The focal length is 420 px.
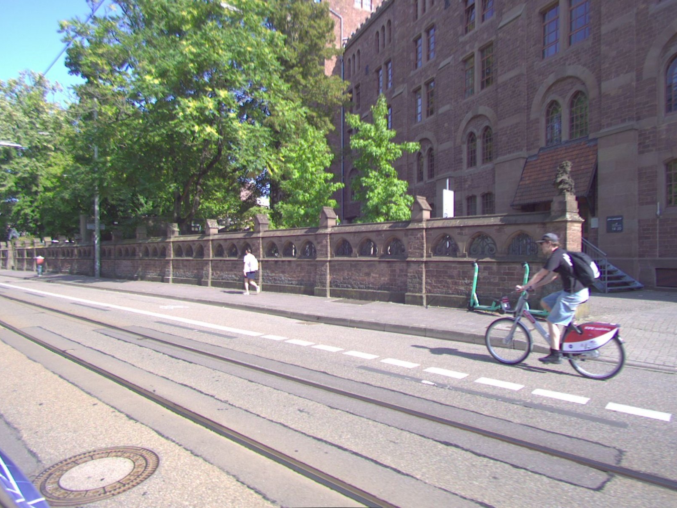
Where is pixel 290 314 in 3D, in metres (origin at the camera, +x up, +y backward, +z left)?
(-1.53, -10.95, 1.24)

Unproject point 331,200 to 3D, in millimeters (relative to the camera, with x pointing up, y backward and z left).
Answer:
(2183, -17609, 269)

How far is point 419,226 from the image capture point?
1128 centimetres

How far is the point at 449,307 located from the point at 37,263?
38493mm

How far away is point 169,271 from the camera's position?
2061 cm

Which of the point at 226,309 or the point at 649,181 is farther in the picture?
the point at 649,181

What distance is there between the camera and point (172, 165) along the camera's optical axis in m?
21.4

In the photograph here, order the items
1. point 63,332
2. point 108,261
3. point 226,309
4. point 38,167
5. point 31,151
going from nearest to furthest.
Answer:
point 63,332, point 226,309, point 108,261, point 38,167, point 31,151

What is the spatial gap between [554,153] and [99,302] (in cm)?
1892

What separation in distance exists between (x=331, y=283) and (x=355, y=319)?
13.2ft

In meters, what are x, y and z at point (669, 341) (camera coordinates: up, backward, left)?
(-0.96, -4.80, -3.75)

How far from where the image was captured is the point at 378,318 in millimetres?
9532

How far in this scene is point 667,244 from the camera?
48.2ft

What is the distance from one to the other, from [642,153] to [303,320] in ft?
45.0

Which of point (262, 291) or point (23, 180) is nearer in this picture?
point (262, 291)

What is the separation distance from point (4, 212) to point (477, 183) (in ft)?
163

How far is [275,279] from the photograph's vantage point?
1534 cm

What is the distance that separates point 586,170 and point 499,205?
4757 mm

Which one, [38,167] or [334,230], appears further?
[38,167]

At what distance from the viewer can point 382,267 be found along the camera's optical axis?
40.0 ft

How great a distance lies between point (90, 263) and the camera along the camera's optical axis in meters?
27.7

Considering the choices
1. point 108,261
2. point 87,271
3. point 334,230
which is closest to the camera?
point 334,230

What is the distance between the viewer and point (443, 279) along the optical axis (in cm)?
1092
